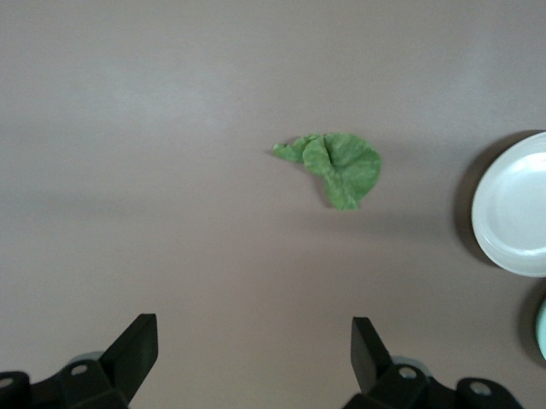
### Work out how much farther the spot at pixel (275, 384) lies from the camera than the spot at pixel (276, 40) does. Give it in millimetres. Roughly is fine. Leave out the unit.
121

### How much is the distance from the spot at pixel (276, 40) to the spot at pixel (275, 384)? Give it in millimetres. Roughly is fine. Leave out the unit.
514

### Camera distance of the spot at pixel (120, 190)? Give it in millimetres. Roughly is fine. Leave out the unit.
467

### What's the distance to the spot at pixel (143, 258) from the camera position? Give it in millimetres. Roughly is fine. Leave out the unit.
491

